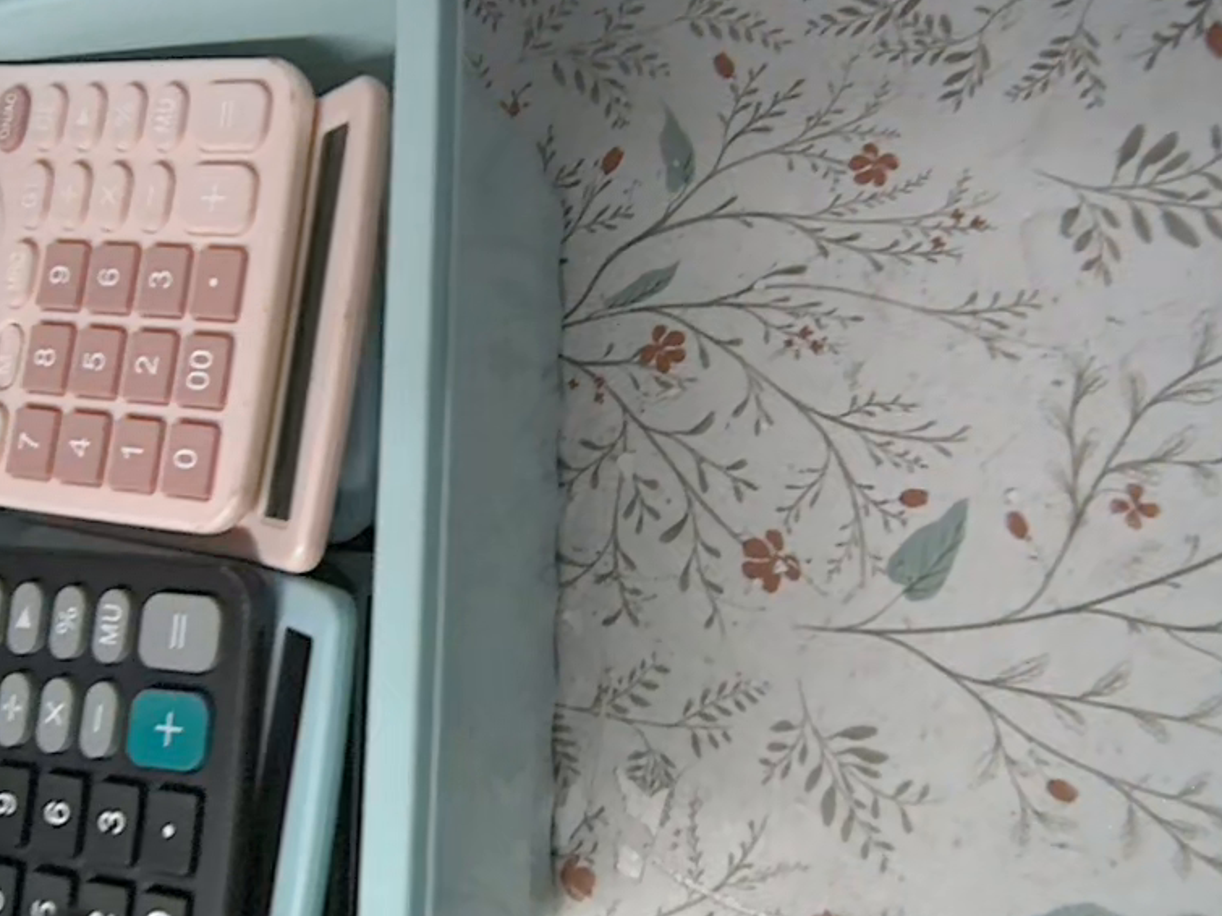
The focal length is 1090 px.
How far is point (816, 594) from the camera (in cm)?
35.0
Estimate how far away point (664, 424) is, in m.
0.376
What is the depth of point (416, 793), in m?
0.232
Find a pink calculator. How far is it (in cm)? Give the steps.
Pixel: (91, 259)
Edge pixels: (44, 515), (131, 59)
Span in the image = √((131 − 44)² + (515 − 59)²) = 464 px
True span ≈ 12.1 cm
Depth = focal length × true span / span in the image = 1090 × 12.1 / 464 = 28.4 cm
